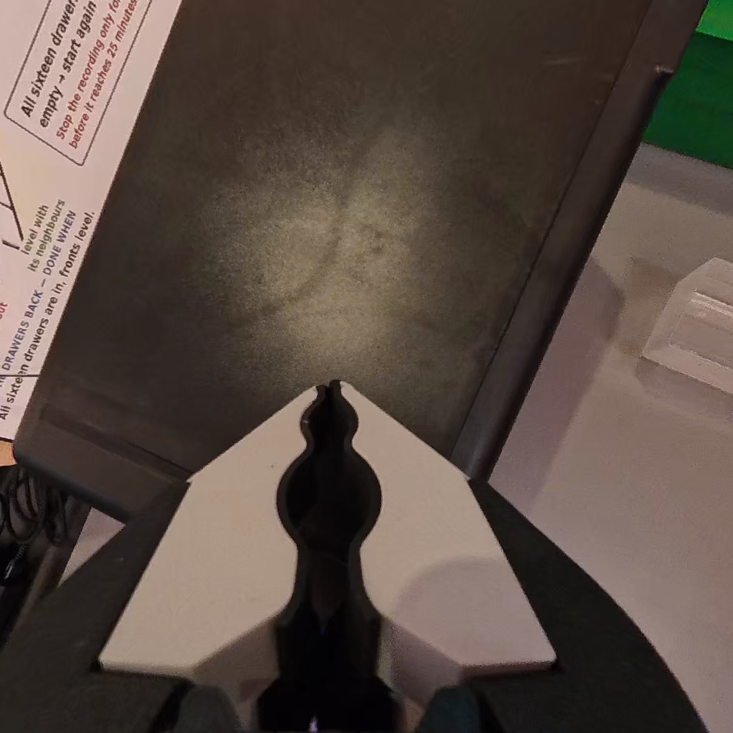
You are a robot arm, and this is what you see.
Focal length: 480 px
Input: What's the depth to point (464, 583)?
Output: Depth: 0.072 meters.
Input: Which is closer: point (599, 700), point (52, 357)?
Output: I'd say point (599, 700).
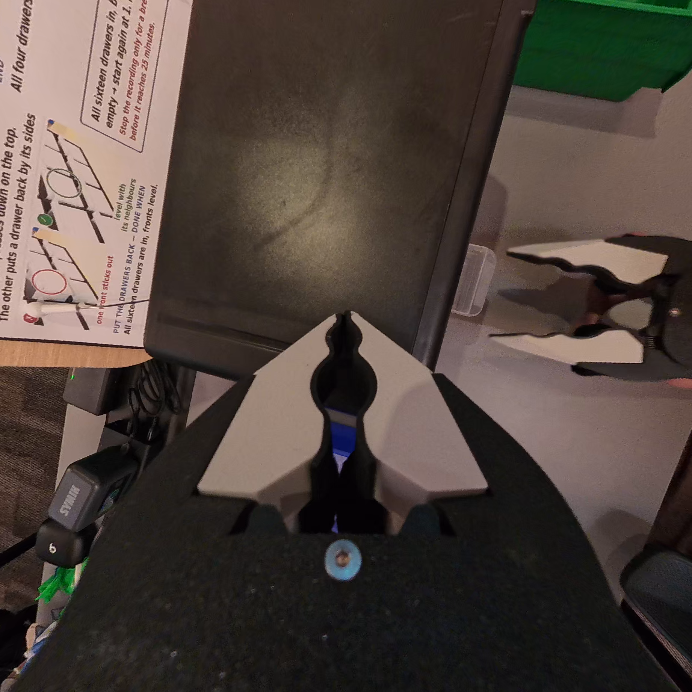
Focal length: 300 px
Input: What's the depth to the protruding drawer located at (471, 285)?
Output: Depth: 0.349 meters.
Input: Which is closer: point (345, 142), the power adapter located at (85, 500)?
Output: I'd say point (345, 142).
